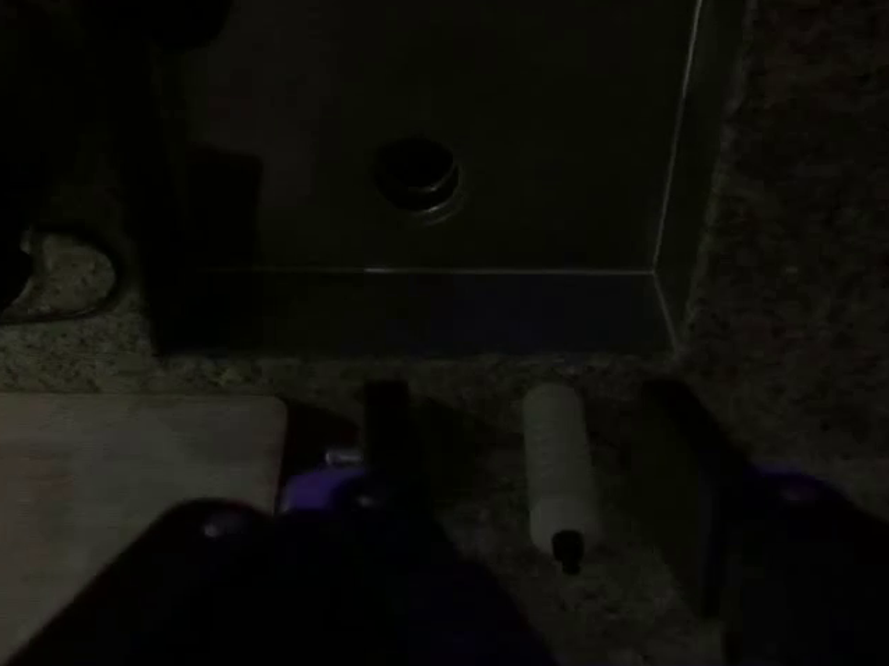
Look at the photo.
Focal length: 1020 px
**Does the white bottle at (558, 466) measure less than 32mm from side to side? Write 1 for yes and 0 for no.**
0

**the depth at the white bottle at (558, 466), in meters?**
roughly 0.944m

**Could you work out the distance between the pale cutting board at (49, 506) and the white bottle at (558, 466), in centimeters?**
roughly 48.9cm

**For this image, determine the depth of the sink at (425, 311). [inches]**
roughly 42.8in

